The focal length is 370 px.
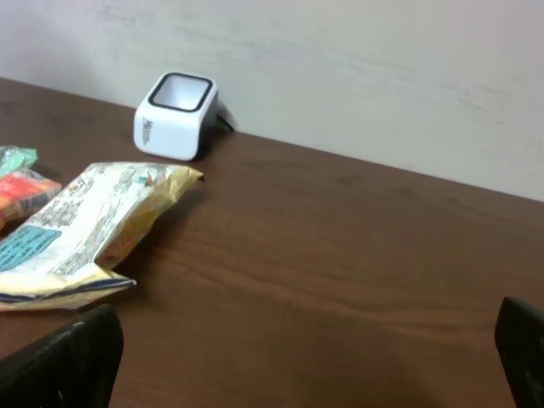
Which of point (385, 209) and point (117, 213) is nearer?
point (117, 213)

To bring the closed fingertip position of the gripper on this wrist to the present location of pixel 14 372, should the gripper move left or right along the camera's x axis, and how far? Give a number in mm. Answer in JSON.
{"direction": "left", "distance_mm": 53}

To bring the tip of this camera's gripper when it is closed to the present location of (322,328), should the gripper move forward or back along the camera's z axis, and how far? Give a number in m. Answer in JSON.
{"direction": "forward", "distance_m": 0.208}

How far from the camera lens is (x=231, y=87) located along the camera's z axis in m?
0.600

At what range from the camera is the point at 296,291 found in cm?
33.3

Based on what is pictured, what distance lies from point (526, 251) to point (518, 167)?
182 mm

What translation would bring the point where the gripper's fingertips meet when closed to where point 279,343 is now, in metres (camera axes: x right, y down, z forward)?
(-0.002, 0.074, 0.190)

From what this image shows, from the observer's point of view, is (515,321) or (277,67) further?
(277,67)

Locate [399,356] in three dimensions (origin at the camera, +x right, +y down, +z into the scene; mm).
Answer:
(102, 122, 286)

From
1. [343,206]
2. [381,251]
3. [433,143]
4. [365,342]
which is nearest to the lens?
[365,342]

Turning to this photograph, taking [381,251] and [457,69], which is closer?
[381,251]

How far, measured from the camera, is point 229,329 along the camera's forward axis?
0.292 m

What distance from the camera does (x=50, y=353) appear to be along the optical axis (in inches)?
2.92

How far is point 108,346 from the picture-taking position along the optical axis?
90 millimetres

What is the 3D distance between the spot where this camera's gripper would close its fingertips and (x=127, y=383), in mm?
202

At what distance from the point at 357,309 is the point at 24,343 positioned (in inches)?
9.90

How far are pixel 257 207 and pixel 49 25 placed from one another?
48.5 cm

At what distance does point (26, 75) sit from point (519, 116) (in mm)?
819

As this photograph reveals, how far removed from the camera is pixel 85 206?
33.4 centimetres

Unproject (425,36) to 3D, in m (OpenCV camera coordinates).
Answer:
(0.217, -0.236, 0.499)

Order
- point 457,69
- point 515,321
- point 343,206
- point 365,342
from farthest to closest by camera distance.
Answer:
point 457,69 > point 343,206 > point 365,342 > point 515,321

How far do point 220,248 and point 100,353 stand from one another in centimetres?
28.6

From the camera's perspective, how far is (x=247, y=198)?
17.97 inches

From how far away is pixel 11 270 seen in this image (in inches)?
10.36

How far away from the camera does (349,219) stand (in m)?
0.445

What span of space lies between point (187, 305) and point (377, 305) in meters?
0.168

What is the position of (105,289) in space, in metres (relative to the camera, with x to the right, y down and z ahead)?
(-0.110, 0.057, 0.254)
